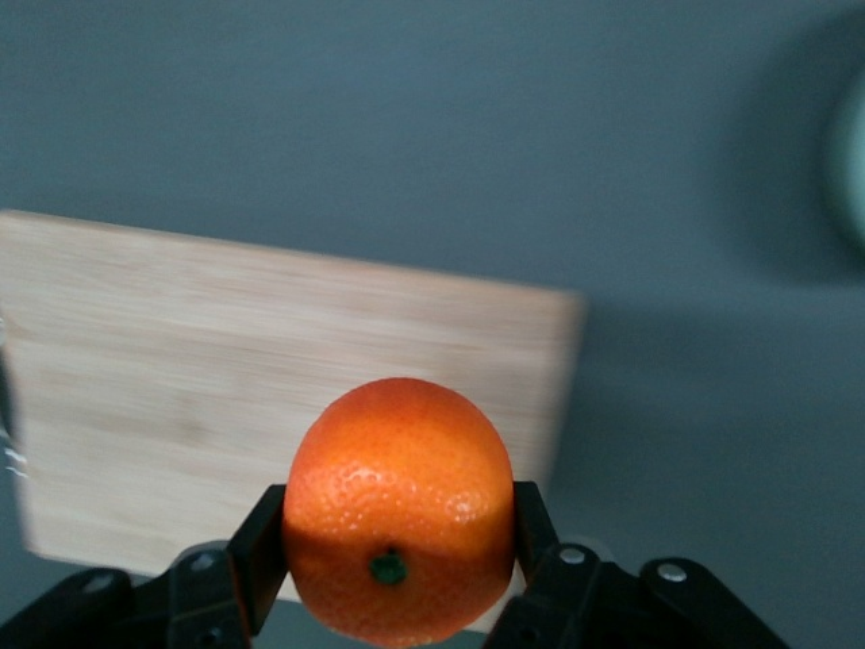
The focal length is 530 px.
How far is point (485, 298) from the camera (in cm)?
28.4
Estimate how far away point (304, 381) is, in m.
0.31
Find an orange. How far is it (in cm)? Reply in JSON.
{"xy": [398, 513], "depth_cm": 12.3}
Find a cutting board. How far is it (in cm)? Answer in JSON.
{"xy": [176, 361], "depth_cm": 31.0}
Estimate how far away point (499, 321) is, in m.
0.29
